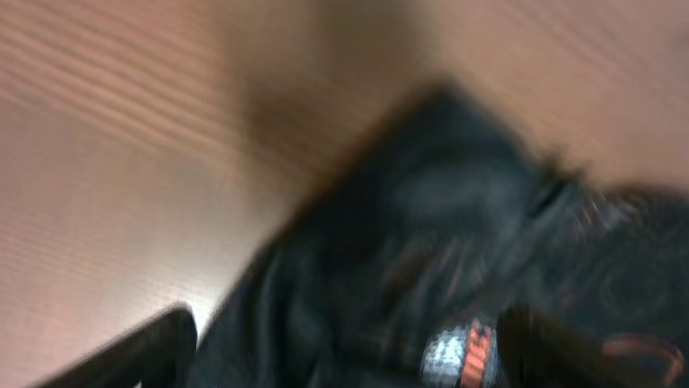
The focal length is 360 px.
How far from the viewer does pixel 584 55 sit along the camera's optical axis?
301mm

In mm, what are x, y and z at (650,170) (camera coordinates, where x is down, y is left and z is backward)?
(-21, -269, -311)

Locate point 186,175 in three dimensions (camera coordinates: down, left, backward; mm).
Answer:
(-11, 99, -226)

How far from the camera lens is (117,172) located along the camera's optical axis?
21.8 centimetres

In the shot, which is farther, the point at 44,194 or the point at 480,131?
the point at 480,131

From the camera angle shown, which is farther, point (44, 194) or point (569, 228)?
point (569, 228)

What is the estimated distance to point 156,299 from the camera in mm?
219

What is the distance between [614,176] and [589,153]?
0.103 feet

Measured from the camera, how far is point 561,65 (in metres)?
0.295

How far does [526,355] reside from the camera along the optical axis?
80 mm

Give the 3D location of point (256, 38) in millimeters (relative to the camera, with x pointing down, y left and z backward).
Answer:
(-104, 59, -241)

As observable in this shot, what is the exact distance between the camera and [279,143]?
0.240 meters

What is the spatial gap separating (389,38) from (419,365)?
0.236 metres

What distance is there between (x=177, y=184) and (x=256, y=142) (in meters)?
0.055

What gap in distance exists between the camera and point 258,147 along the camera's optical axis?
0.237 m

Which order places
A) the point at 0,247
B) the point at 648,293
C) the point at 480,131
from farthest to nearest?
1. the point at 648,293
2. the point at 480,131
3. the point at 0,247

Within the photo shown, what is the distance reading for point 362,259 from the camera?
0.815 feet

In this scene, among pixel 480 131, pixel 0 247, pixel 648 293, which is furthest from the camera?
pixel 648 293

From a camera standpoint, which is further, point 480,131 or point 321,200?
point 480,131

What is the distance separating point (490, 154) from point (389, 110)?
8.5 cm

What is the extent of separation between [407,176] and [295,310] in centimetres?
12.0

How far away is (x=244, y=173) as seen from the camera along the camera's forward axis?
0.768 ft

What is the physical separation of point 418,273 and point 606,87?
233 millimetres
